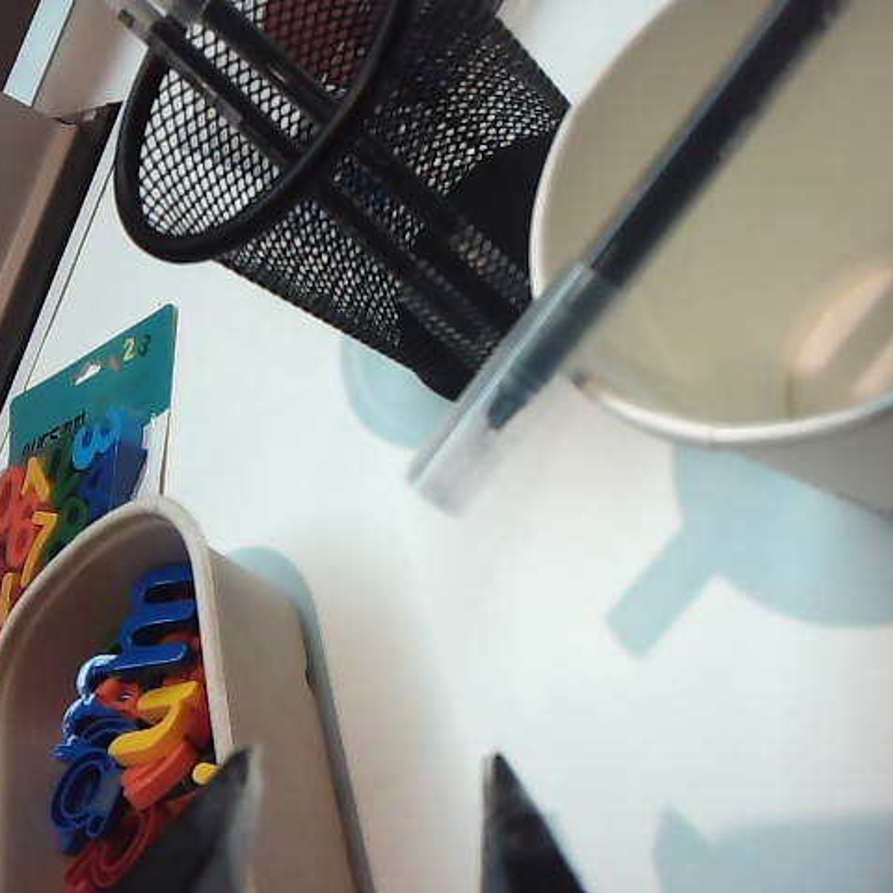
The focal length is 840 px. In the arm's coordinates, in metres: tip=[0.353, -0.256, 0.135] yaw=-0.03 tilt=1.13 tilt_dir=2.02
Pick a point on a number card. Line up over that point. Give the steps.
Number card: pixel (73, 467)
Going straight down, the gripper lands at: (760, 815)
Gap right in the picture ≈ -0.257 m
Gap up in the picture ≈ 0.127 m
Picture right, in the arm's axes = (cos(yaw), sin(yaw)) = (cos(-0.03), sin(-0.03)) = (1.000, -0.030)
Picture up, in the arm's axes = (-sin(yaw), cos(yaw)) = (0.030, 1.000)
Move = gap right * picture right + gap up * picture up = -0.257 * (1.000, -0.030) + 0.127 * (0.030, 1.000) = (-0.253, 0.135) m
Target = tip + move = (0.353, -0.256) + (-0.253, 0.135) = (0.100, -0.121) m
Length of the move = sqrt((-0.253)^2 + 0.135^2) = 0.287 m
Already lined up (within 0.02 m)? 0.287 >= 0.02, so no
